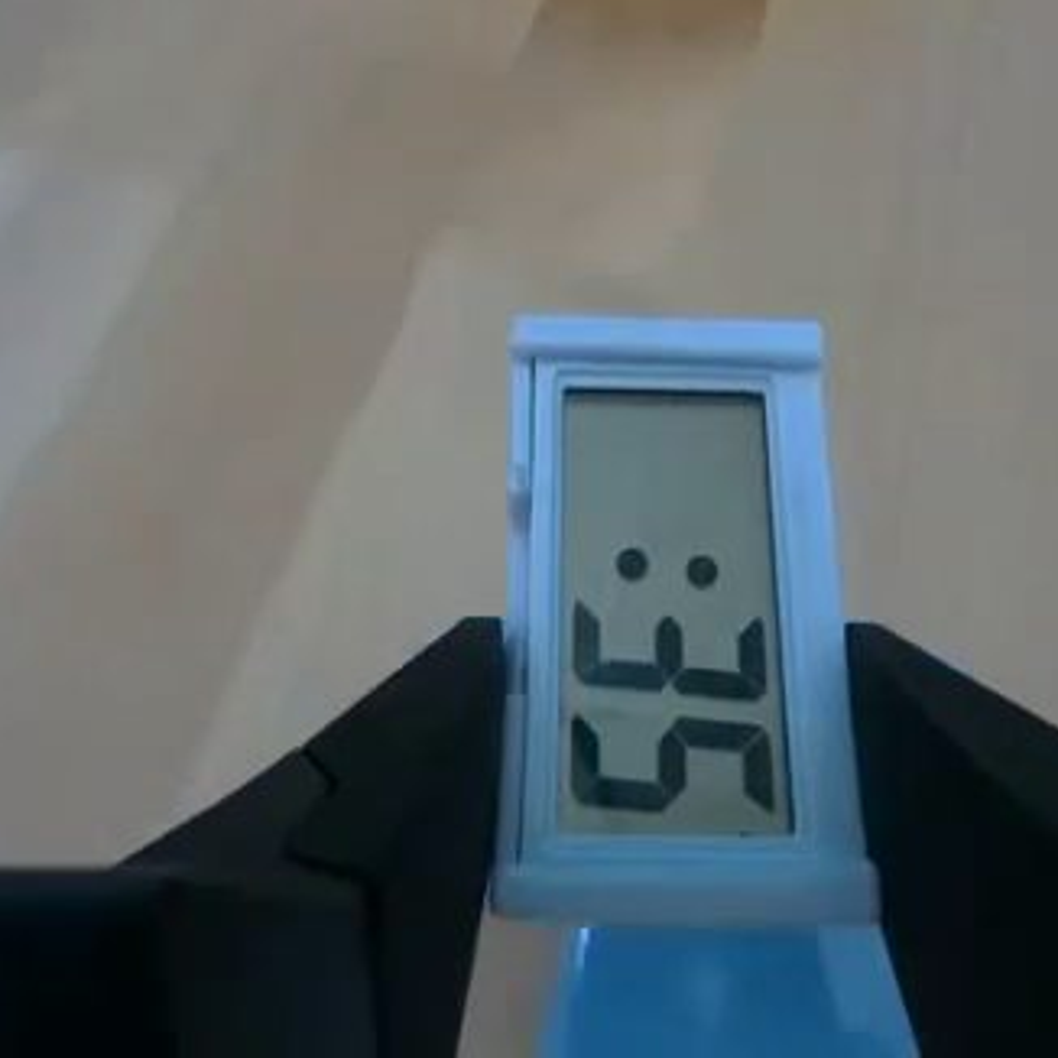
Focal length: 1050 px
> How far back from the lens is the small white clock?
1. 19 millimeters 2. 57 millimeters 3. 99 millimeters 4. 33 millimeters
3
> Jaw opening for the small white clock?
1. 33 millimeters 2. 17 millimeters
1
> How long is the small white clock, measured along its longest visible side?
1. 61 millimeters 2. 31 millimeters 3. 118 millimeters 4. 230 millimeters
1
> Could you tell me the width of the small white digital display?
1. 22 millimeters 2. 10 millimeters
1
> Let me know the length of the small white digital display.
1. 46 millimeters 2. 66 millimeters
1
